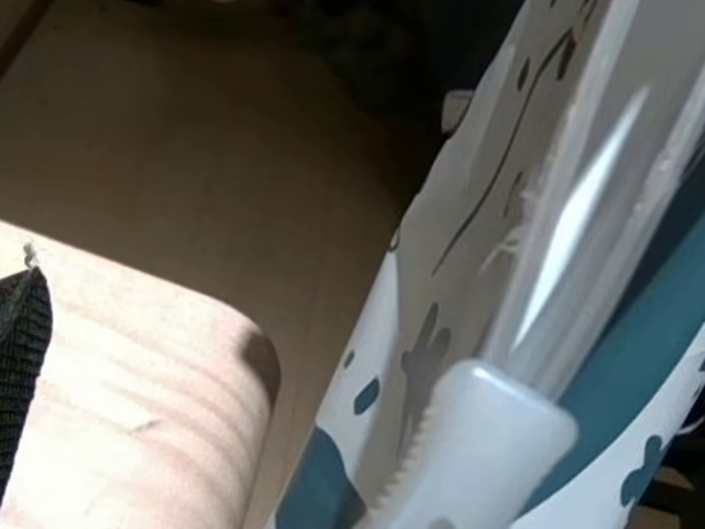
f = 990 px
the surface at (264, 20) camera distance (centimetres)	198
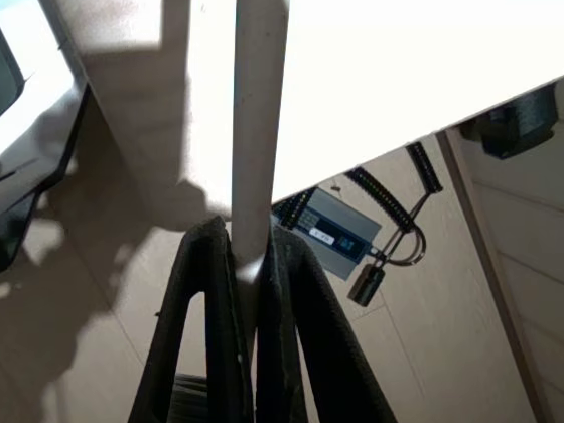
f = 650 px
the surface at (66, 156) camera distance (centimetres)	67
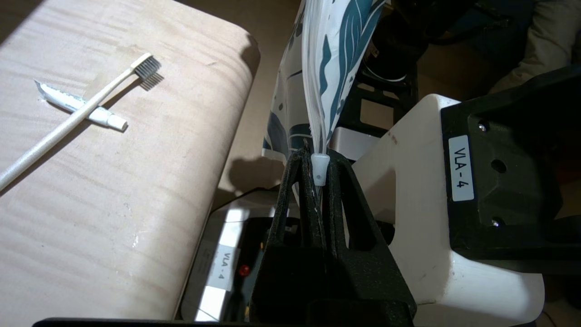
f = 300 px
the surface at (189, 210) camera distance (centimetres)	25
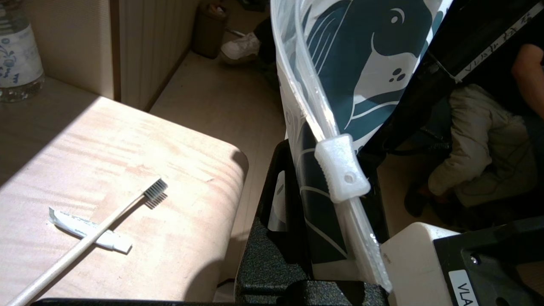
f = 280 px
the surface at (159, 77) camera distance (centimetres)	136
